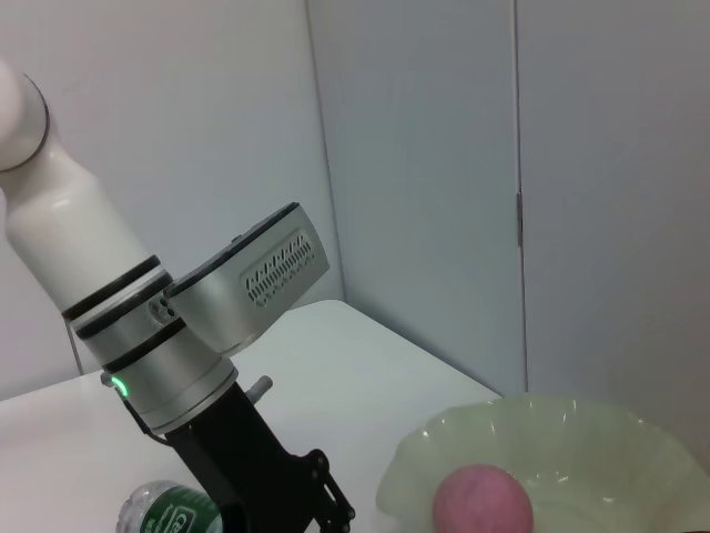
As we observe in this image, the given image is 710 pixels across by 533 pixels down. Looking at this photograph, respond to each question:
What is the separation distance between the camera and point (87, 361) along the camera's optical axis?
0.799 metres

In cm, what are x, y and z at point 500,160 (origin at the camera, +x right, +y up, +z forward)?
(11.6, 9.0, 56.6)

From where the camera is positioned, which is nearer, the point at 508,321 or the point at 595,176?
the point at 595,176

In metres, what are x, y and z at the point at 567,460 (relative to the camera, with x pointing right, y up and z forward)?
(0.156, -0.147, 0.517)

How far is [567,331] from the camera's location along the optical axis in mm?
547

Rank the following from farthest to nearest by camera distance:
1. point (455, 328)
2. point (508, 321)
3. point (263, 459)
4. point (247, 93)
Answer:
point (247, 93) → point (455, 328) → point (508, 321) → point (263, 459)

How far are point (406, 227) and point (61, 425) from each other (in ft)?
1.352

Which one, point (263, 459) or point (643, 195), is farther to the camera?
point (643, 195)

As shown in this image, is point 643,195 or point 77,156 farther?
point 77,156

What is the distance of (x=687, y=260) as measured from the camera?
431 millimetres

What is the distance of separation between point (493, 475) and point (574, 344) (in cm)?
14.6

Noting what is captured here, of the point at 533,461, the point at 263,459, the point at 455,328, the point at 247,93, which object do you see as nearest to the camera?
the point at 263,459

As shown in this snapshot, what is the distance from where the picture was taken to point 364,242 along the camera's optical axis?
843 mm

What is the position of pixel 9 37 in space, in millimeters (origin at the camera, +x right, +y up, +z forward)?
(-355, 232, 681)

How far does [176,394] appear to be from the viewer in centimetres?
35.1

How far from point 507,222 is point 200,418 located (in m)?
0.329

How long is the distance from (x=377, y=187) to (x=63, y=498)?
44.3 centimetres

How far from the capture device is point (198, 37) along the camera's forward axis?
77.2 centimetres

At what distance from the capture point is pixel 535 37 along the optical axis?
49.7 centimetres

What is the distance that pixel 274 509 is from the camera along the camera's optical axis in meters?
0.366

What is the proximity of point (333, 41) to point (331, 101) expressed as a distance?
0.240 ft

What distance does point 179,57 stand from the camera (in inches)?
30.19

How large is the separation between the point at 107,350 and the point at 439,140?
38.9 centimetres
